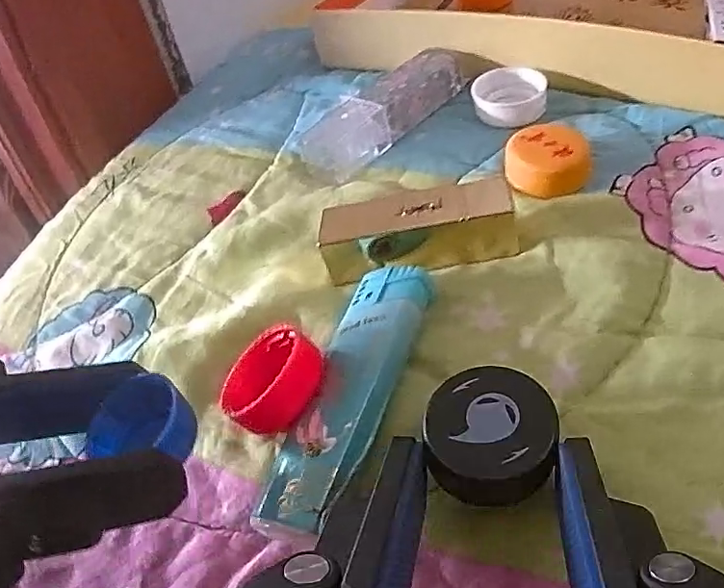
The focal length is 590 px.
What's the z-distance of pixel (185, 183) from the camera? No need to be exact. -> 25 cm
From where the camera is, is pixel (226, 111) the more distant one compared to pixel (668, 41)? Answer yes or no. -> Yes
Quick one: depth of pixel (96, 140)? No need to be exact. -> 31 cm
What's the straight distance from pixel (185, 183) over to pixel (390, 202)? No need to be exact. -> 11 cm
How far away from the viewer does pixel (527, 140) sit? No need to be exact. -> 19 cm
How much distance separates the camera from pixel (390, 202)? No need to be exact. -> 18 cm
